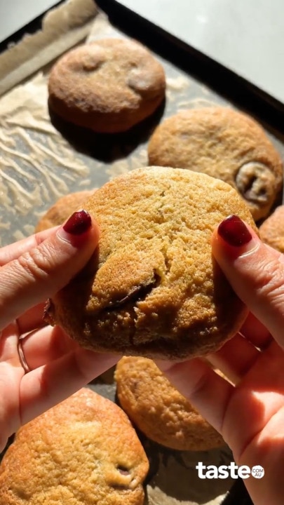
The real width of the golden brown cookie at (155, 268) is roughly 7.8 centimeters.
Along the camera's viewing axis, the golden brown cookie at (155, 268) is 29.1 centimeters out.
